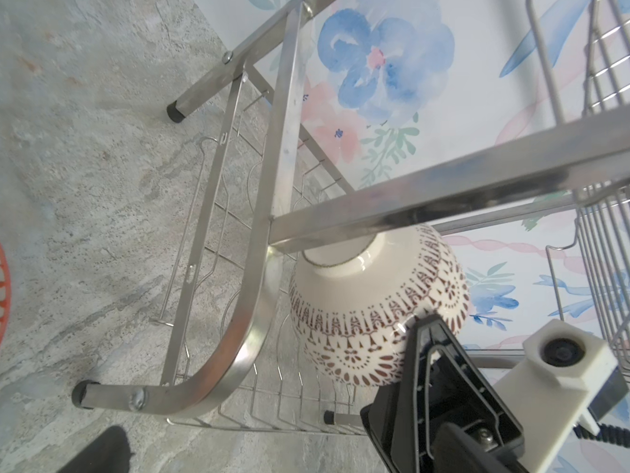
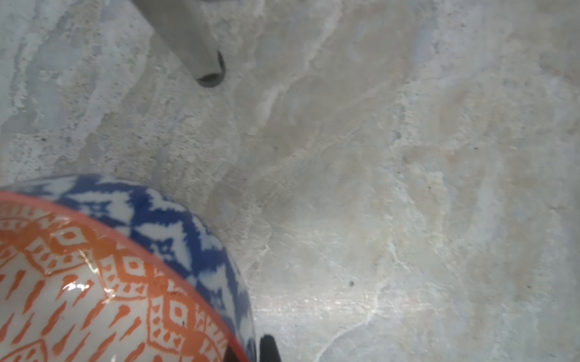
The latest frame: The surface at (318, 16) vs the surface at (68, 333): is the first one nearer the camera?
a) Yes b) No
b) No

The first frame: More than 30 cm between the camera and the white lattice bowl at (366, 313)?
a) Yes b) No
b) No

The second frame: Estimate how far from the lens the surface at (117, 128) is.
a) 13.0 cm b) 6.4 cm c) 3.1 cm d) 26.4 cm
a) 13.0 cm

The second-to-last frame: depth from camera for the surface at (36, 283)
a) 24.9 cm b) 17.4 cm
b) 17.4 cm

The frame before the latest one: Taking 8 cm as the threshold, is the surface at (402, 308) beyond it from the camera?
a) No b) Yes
b) Yes

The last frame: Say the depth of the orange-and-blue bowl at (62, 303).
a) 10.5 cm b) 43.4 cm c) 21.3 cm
a) 10.5 cm

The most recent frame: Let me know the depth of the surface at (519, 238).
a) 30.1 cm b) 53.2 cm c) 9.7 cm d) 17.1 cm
d) 17.1 cm

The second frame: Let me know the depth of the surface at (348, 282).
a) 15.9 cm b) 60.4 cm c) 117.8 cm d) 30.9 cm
a) 15.9 cm

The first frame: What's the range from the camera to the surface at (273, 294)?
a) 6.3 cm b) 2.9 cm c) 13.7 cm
c) 13.7 cm

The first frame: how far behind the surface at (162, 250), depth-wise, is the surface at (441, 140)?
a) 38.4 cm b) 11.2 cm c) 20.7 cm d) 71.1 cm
c) 20.7 cm

